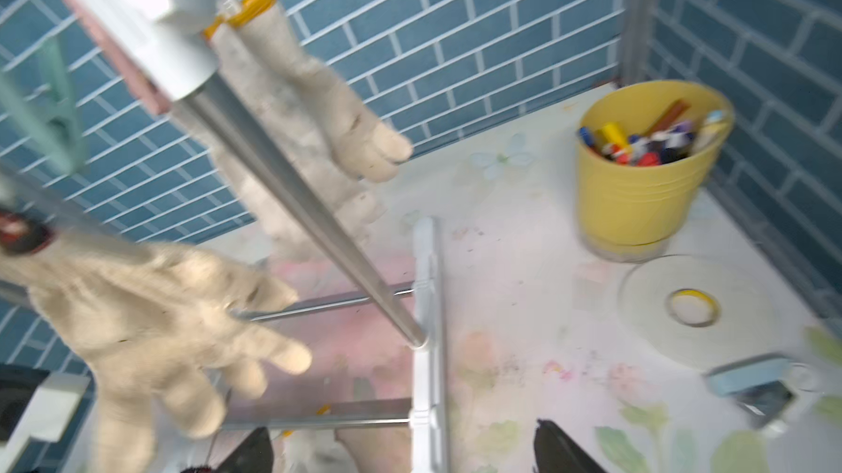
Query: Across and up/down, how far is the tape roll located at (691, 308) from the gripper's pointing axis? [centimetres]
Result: Right: 31.1 cm, down: 10.7 cm.
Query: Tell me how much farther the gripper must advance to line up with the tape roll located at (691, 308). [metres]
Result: 0.216 m.
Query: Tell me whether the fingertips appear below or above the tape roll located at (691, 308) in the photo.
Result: Below.
